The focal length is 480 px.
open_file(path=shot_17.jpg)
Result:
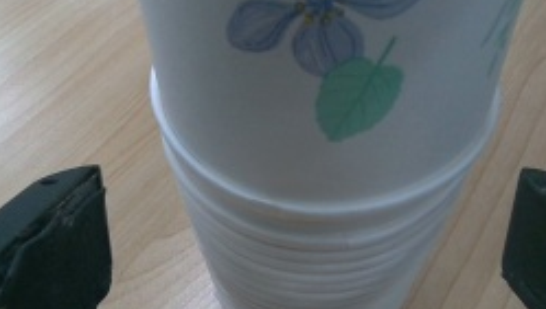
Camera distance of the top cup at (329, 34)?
6.1 centimetres
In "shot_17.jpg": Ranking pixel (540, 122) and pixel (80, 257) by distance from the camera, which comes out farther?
pixel (540, 122)
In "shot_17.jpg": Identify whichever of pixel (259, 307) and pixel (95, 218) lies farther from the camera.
pixel (259, 307)
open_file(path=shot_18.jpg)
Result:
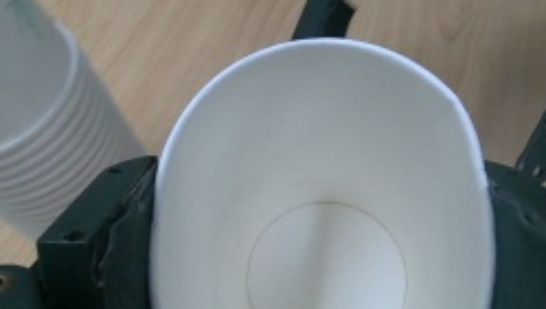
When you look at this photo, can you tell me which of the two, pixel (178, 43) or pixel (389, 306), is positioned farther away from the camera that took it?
pixel (178, 43)
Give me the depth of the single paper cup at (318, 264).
12.8 centimetres
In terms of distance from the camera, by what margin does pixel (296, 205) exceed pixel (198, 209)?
2.8 centimetres
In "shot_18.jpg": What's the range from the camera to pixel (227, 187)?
11.1 centimetres
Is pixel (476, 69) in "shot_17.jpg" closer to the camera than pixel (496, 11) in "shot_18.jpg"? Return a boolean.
true
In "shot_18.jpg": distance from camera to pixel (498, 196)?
8.5 centimetres
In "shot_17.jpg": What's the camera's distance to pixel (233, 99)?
7.2 centimetres
